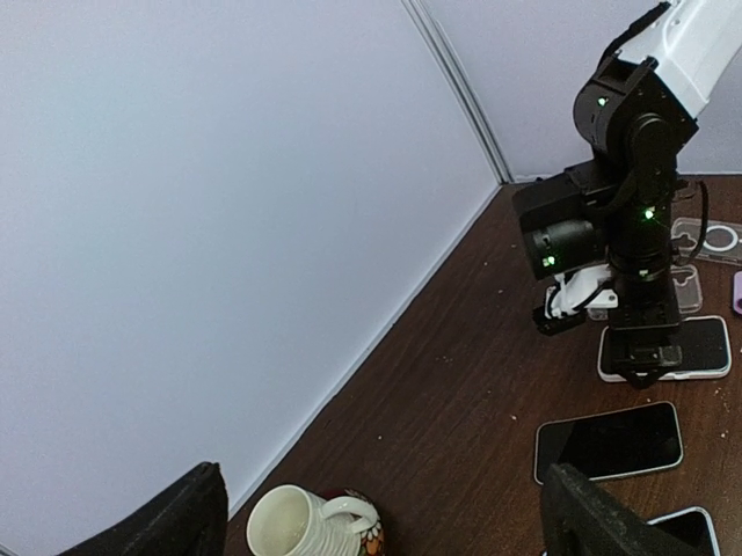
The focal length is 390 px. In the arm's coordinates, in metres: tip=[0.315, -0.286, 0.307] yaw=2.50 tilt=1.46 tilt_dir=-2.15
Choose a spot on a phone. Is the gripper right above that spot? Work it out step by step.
Phone: at (624, 443)
Spot straight below the gripper: below the picture
Error right in the picture ≈ 0.103 m
Error up in the picture ≈ 0.132 m
Picture right, in the arm's axes = (cos(yaw), sin(yaw)) = (cos(2.50), sin(2.50)) = (-0.801, 0.598)
Picture up, in the arm's axes = (-sin(yaw), cos(yaw)) = (-0.598, -0.801)
Move = error right × picture right + error up × picture up = 0.103 × (-0.801, 0.598) + 0.132 × (-0.598, -0.801) = (-0.161, -0.044) m
Goal = tip + move = (0.315, -0.286) + (-0.161, -0.044) = (0.154, -0.330) m
Length of the move = √((-0.161)² + (-0.044)²) = 0.167 m
Lined up (within 0.02 m)? 0.167 ≥ 0.02, so no
